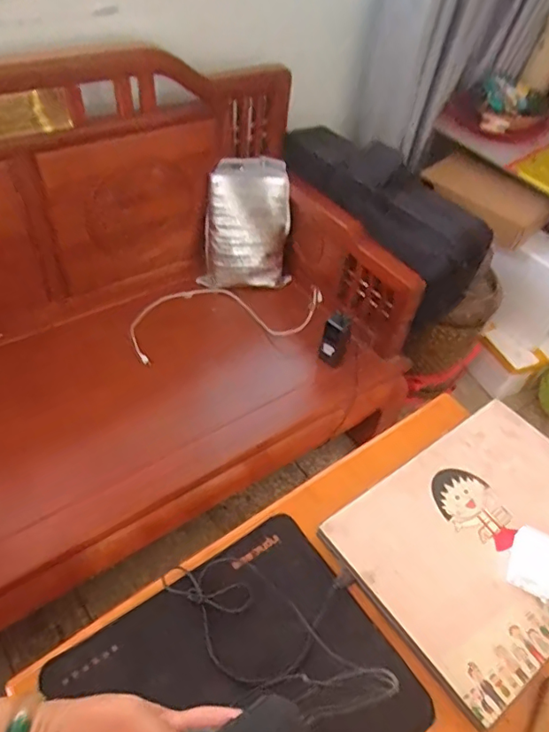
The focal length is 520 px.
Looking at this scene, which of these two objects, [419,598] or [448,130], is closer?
[419,598]

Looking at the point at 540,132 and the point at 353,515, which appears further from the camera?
the point at 540,132

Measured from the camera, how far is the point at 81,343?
4.004 feet

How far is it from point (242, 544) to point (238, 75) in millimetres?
1027

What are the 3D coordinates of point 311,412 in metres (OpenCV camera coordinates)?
(0.083, 0.105, 1.173)

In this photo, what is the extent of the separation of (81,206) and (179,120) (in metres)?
0.29

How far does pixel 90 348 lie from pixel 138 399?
0.17m

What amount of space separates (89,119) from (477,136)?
127.0 centimetres

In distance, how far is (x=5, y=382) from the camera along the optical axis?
3.864ft

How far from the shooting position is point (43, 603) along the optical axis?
0.98m

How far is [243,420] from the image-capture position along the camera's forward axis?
3.741 ft

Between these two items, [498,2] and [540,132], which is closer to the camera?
[498,2]

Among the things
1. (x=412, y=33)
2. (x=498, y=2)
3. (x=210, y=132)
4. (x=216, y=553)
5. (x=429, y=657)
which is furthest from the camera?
(x=498, y=2)

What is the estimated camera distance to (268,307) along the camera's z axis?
4.578 feet

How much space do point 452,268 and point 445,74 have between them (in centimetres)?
75.7

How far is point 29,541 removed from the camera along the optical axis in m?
0.95

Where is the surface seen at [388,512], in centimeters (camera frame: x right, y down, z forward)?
(13.2, 17.0, 59.9)

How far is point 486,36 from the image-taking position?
1564mm

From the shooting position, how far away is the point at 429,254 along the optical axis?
1.15 metres

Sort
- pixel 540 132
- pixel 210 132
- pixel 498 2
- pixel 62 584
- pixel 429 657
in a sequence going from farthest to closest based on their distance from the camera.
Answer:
1. pixel 540 132
2. pixel 498 2
3. pixel 210 132
4. pixel 62 584
5. pixel 429 657

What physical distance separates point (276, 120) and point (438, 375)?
0.87 m

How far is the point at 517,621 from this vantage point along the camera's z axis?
526 mm

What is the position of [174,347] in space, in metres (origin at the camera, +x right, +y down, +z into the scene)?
(-0.242, -0.044, 1.259)
